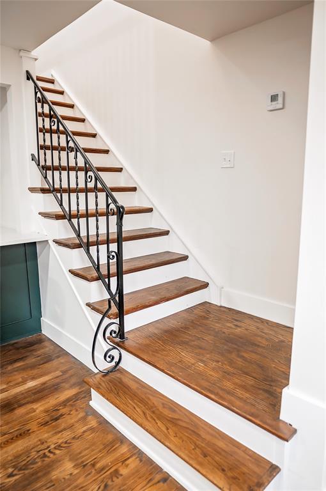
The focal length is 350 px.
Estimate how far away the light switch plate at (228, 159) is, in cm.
256.2
